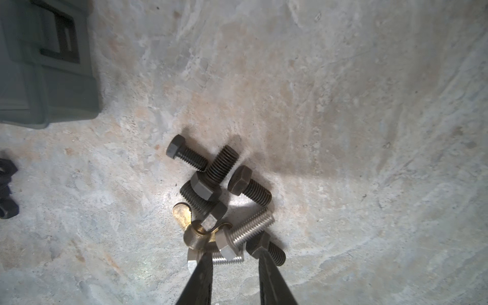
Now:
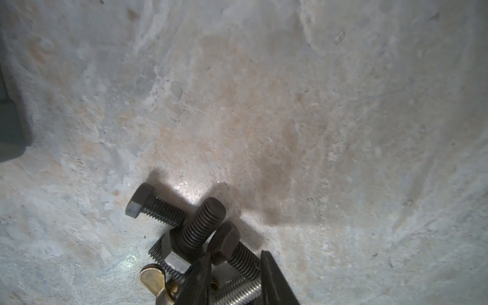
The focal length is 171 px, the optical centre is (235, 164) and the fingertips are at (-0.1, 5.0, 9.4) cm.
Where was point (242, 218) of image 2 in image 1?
[251, 165]
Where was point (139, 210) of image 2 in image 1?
[175, 153]
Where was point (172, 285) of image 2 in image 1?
[196, 221]
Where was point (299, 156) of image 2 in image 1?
[294, 109]
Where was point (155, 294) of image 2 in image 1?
[183, 229]
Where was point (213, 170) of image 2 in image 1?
[229, 125]
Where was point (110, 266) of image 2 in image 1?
[147, 213]
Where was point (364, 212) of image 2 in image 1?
[350, 155]
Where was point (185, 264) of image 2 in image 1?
[209, 191]
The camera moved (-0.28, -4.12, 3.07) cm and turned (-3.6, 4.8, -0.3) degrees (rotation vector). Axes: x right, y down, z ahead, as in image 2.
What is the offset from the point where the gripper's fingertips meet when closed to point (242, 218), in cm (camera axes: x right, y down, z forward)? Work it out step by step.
Same point in image 1: (251, 165)
Lens distortion: small
Corrected for the turn = (251, 165) rotated by (3.6, -4.8, 0.3) degrees = (237, 154)
Parallax in y = 154 − 218 = -64 px
Pixels from centre = 154 − 164 = -10 px
Depth = (focal length × move down − pixels from centre × move ahead) / parallax = (171 × (-4.12) − (-10) × 3.07) / (-64) = (-704.52 − (-30.7)) / (-64) = -673.82 / (-64) = 10.5 cm
Right of the camera ≈ 0.4 cm
Down from the camera ≈ 3.1 cm
From the fingertips = (right, down, depth) − fingertips = (0.4, 3.1, 10.5) − (-0.1, 5.0, 9.4) = (0.5, -1.9, 1.1) cm
Would the fingertips close on that exact spot? no
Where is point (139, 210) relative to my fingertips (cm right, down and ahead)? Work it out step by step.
Same point in image 1: (175, 153)
Lens distortion: small
Corrected for the turn = (175, 153) rotated by (3.6, -4.8, 0.3) degrees = (158, 141)
Parallax in y = 141 − 210 = -69 px
Pixels from centre = 141 − 164 = -23 px
Depth = (focal length × move down − pixels from centre × move ahead) / parallax = (171 × (-4.12) − (-23) × 3.07) / (-69) = (-704.52 − (-70.61)) / (-69) = -633.91 / (-69) = 9.2 cm
Right of the camera ≈ -5.1 cm
Down from the camera ≈ 2.3 cm
From the fingertips = (right, down, depth) − fingertips = (-5.1, 2.3, 9.2) − (-0.1, 5.0, 9.4) = (-5.0, -2.7, -0.2) cm
Would the fingertips close on that exact spot? no
